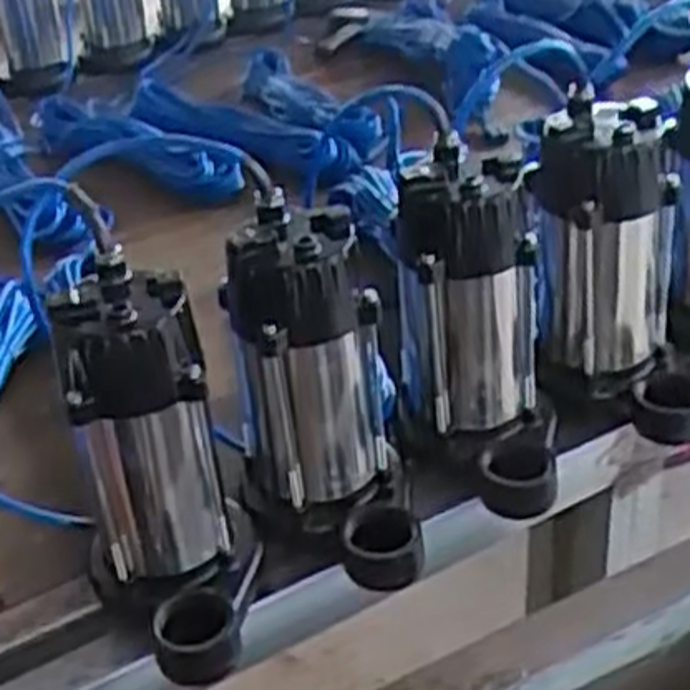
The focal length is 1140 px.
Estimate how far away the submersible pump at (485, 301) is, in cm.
83.0
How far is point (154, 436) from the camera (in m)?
0.711
